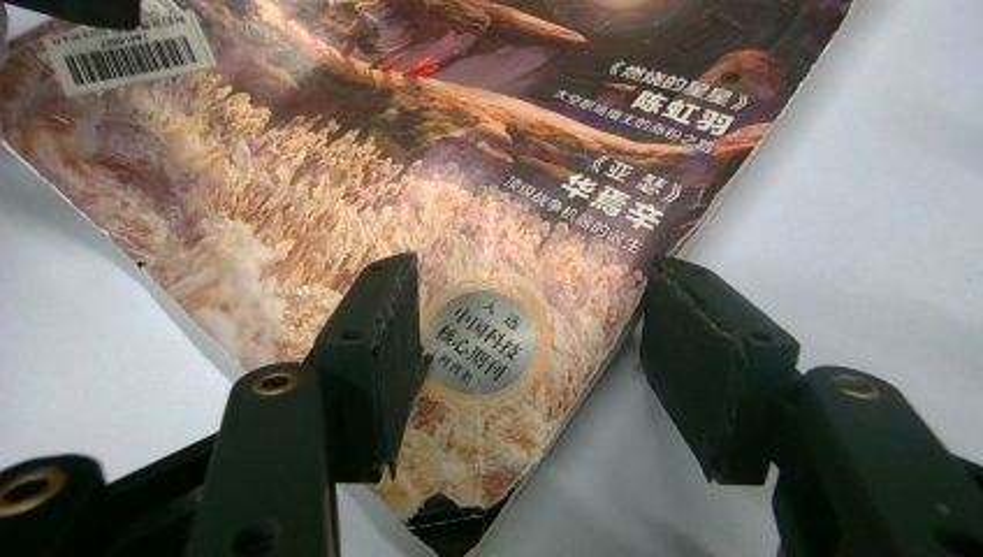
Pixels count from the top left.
(1) If the round silver seal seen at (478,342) were pushed directly away from the magazine, would it move to the left or right in the image?
Solution: right
(2) If x-coordinates increased from the right edge toward the left edge, would the magazine have a higher x-coordinate than the round silver seal?
Solution: yes
(3) Would the lens need a longer focus distance for the round silver seal than for the magazine?
Solution: no
(4) If the round silver seal and the magazine swapped places, would the round silver seal end up farther from the camera than it is now?
Solution: yes
(5) Which of the magazine or the round silver seal leaves more empty space between itself and the top of the image?
Solution: the round silver seal
